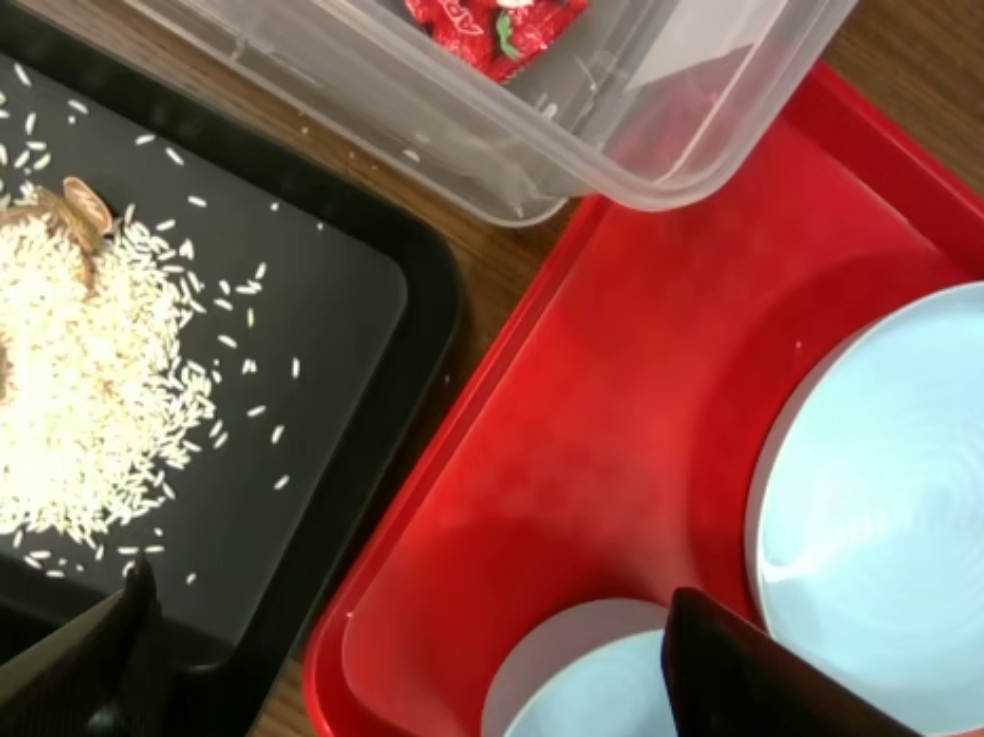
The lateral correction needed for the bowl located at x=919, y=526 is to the right.
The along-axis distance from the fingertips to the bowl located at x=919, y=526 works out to 15.8 centimeters.
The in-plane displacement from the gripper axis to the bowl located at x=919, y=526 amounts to 21.0 centimeters right and 10.6 centimeters down.
